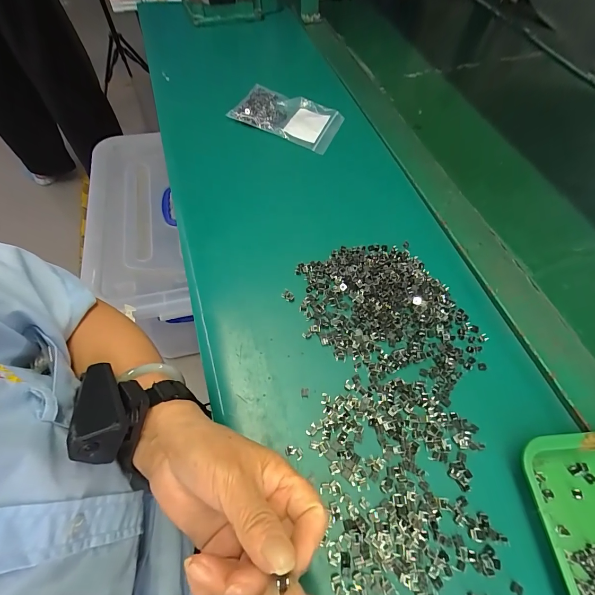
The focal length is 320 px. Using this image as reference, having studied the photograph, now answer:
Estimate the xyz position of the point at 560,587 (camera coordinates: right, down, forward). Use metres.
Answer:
(0.176, 0.194, 0.216)

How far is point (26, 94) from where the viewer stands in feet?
3.313

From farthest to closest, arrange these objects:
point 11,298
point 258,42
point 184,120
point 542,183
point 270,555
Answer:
1. point 184,120
2. point 258,42
3. point 542,183
4. point 11,298
5. point 270,555

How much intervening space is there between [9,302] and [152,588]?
28.5cm

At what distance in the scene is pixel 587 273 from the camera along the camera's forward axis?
37.6cm

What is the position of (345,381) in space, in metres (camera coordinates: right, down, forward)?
(0.043, 0.075, 0.288)

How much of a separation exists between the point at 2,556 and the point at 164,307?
22.95 inches

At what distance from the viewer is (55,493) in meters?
0.187

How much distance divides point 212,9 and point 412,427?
75.3 centimetres

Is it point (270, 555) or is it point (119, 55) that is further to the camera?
point (119, 55)

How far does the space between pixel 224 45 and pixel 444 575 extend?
872mm

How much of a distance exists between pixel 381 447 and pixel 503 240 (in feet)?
0.948

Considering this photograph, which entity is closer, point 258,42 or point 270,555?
point 270,555

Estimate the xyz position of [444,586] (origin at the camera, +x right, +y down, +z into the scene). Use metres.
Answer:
(0.101, 0.199, 0.223)

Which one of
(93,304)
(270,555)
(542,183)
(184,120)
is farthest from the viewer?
(184,120)

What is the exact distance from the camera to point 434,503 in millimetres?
246

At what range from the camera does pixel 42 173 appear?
1.353m

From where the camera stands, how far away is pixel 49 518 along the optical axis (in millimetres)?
182

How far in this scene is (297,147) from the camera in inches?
18.28

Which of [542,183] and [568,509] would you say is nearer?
[568,509]

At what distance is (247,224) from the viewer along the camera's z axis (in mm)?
912

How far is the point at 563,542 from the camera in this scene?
237 millimetres

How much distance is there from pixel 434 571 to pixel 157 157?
1.031 meters
